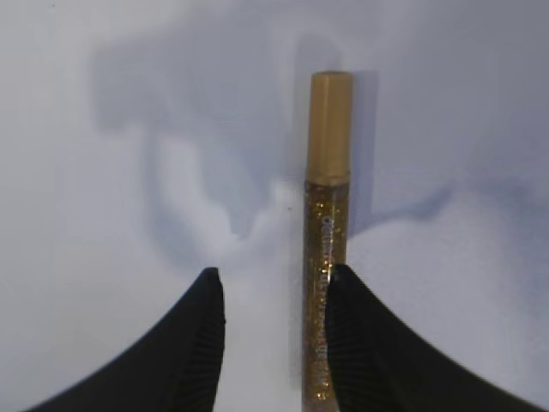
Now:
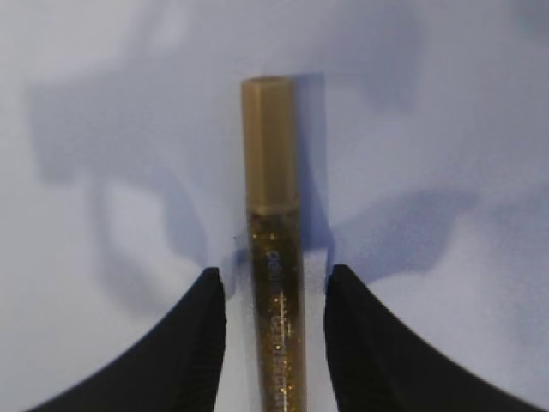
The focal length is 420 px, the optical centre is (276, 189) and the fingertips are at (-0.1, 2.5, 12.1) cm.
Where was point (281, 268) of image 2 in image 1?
[332, 233]
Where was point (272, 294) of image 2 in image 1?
[323, 255]
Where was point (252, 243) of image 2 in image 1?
[308, 210]
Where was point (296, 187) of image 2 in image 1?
[348, 165]
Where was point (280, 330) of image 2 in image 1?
[326, 284]
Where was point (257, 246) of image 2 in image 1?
[313, 212]
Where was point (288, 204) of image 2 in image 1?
[341, 179]
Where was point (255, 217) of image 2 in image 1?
[313, 187]
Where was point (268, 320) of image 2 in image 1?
[318, 278]
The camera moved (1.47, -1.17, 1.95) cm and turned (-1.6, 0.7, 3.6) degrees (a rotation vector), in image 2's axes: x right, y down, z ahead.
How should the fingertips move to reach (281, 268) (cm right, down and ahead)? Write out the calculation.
In image 1: (332, 233)
Lens distortion: small
Without the rotation = (332, 233) rotated by (1.6, -0.7, -3.6) degrees = (329, 218)
Shift in y = 218 - 268 = -50 px
Pixels from centre = 218 - 189 = 29 px
Depth = (focal length * move down - pixels from centre * move ahead) / shift = (420 * (-1.17) - 29 * 1.95) / (-50) = (-491.4 - 56.55) / (-50) = -547.95 / (-50) = 11.0 cm
Right of the camera = (x - centre x) * depth / focal length = (281 - 276) * 11.0 / 420 = 0.1 cm
Down from the camera = (y - centre y) * depth / focal length = (268 - 189) * 11.0 / 420 = 2.1 cm
From the fingertips = (right, down, depth) - fingertips = (0.1, 2.1, 11.0) - (-0.1, 2.5, 12.1) = (0.2, -0.4, -1.1) cm
Between the fingers? yes
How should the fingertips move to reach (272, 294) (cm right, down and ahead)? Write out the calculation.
In image 1: (323, 255)
Lens distortion: small
Without the rotation = (323, 255) rotated by (1.6, -0.7, -3.6) degrees = (321, 240)
Shift in y = 240 - 294 = -54 px
Pixels from centre = 240 - 189 = 51 px
Depth = (focal length * move down - pixels from centre * move ahead) / shift = (420 * (-1.17) - 51 * 1.95) / (-54) = (-491.4 - 99.45) / (-54) = -590.85 / (-54) = 10.9 cm
Right of the camera = (x - centre x) * depth / focal length = (272 - 276) * 10.9 / 420 = -0.1 cm
Down from the camera = (y - centre y) * depth / focal length = (294 - 189) * 10.9 / 420 = 2.7 cm
From the fingertips = (right, down, depth) - fingertips = (-0.1, 2.7, 10.9) - (-0.1, 2.5, 12.1) = (0.0, 0.2, -1.2) cm
Between the fingers? yes
